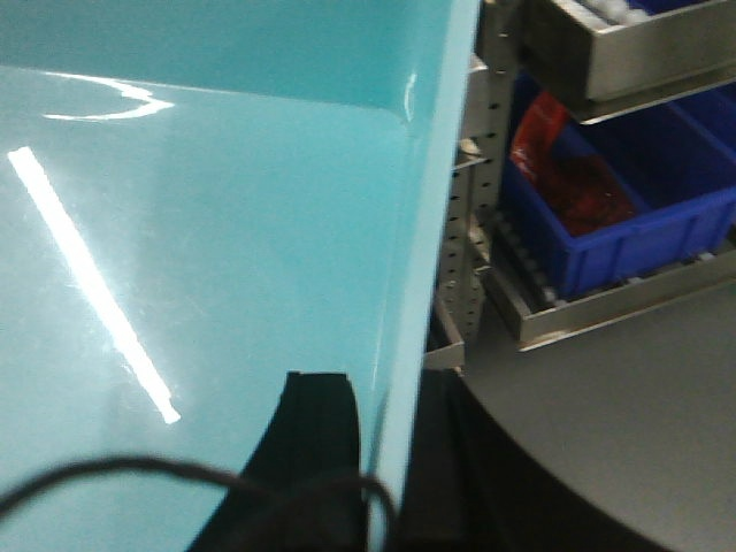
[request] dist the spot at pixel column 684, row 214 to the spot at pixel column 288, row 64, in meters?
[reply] 0.887
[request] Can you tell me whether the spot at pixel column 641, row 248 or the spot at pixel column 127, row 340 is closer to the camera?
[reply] spot at pixel column 127, row 340
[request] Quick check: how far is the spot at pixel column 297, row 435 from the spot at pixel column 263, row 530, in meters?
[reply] 0.020
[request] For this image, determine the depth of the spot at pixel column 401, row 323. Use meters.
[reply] 0.107
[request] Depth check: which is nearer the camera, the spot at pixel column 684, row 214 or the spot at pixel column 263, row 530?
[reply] spot at pixel column 263, row 530
